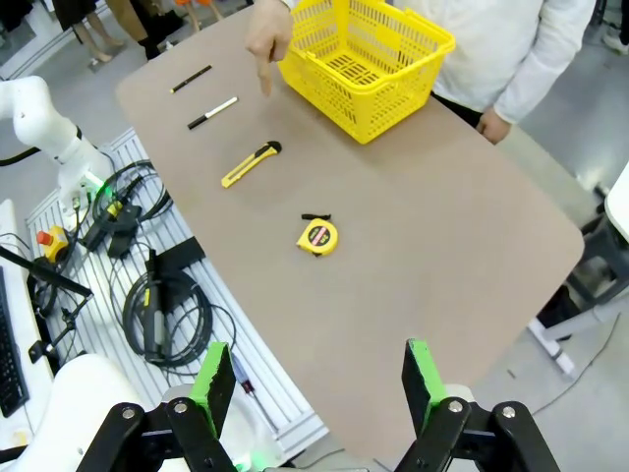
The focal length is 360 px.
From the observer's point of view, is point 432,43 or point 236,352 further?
point 236,352

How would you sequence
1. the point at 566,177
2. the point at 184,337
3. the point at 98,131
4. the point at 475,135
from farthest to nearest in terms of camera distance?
the point at 98,131 → the point at 566,177 → the point at 184,337 → the point at 475,135

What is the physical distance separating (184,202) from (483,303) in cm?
63.4

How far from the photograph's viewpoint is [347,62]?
31.29 inches

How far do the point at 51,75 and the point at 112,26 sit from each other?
97.8 cm

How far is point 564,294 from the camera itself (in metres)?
1.234

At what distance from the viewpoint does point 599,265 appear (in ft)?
4.267

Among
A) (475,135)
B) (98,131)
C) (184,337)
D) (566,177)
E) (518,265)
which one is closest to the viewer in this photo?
(518,265)

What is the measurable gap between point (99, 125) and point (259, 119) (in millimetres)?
2228

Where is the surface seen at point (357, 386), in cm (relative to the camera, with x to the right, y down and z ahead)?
(7.7, 21.8, 52.9)

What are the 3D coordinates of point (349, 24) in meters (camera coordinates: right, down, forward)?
(0.097, -0.526, 0.731)

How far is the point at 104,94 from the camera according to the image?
8.199 feet

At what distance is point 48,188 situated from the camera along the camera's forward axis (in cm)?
212.1

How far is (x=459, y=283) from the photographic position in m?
0.549

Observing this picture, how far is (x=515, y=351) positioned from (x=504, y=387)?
166 mm

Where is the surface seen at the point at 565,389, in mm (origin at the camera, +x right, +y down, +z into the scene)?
(1133, 628, 1202)

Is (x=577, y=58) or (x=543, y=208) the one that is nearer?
(x=543, y=208)

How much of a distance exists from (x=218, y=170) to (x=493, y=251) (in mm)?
587

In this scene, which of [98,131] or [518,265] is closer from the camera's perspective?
[518,265]

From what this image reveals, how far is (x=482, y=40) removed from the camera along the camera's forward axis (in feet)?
1.849

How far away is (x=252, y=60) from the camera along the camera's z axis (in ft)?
2.975

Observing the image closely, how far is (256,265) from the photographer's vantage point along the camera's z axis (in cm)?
65.6

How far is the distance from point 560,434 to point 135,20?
3.699 m
